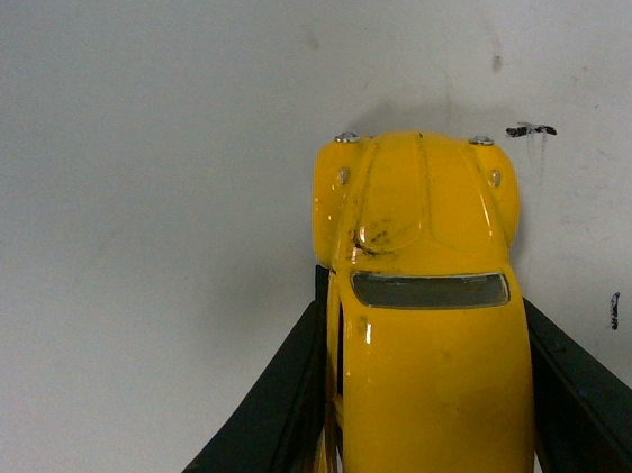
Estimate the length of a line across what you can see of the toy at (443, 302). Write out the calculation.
True span ≈ 3.6 cm
Edges: (327, 304), (522, 301)
Apparent span = √((522 - 327)² + (304 - 301)²) = 195 px
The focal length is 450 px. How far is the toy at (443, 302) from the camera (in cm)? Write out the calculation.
Depth = focal length × true span / apparent span = 450 × 3.6 / 195 = 8.3 cm
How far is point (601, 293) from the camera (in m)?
0.12
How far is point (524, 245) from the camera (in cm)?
12.3
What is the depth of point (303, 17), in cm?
12.9
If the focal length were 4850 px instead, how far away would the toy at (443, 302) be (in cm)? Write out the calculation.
Depth = focal length × true span / apparent span = 4850 × 3.6 / 195 = 89.5 cm
